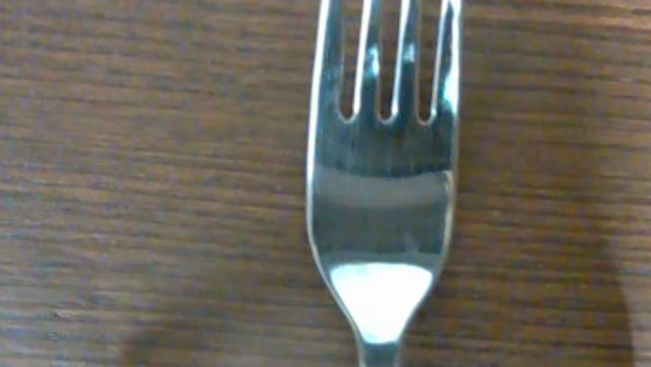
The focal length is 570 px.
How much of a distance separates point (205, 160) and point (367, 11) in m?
0.039

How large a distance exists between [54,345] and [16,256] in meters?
0.017

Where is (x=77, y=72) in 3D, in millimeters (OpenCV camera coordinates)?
(-44, -20, 105)

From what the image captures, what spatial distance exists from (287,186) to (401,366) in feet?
0.126

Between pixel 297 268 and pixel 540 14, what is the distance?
64mm

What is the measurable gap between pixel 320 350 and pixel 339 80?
4.8 centimetres

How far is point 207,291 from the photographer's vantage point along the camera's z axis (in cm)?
10.3

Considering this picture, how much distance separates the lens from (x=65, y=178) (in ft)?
0.342

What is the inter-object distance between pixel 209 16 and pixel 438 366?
0.076m

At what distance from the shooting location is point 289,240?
0.103 m

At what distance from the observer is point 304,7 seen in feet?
0.339

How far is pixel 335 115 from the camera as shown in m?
0.099

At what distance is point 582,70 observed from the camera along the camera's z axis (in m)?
0.101

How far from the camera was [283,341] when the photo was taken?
4.02 inches

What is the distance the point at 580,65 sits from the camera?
0.101 meters

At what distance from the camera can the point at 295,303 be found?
10.2 centimetres

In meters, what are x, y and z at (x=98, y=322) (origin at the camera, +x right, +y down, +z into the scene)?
(-0.040, 0.025, 0.104)

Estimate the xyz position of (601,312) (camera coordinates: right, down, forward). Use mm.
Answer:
(51, 24, 100)
